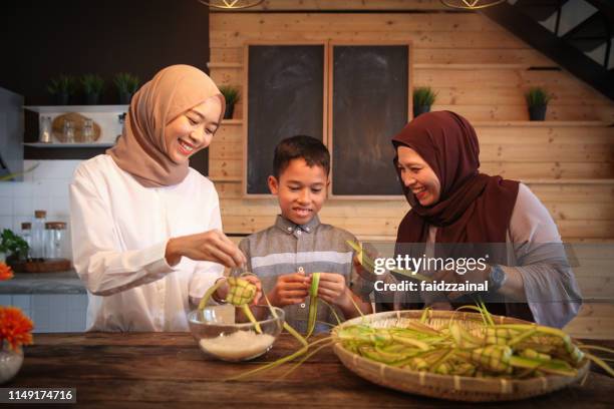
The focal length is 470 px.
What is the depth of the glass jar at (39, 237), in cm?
373.2
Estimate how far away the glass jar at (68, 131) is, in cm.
369.5
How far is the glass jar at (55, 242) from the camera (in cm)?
370.1
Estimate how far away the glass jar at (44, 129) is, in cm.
373.2
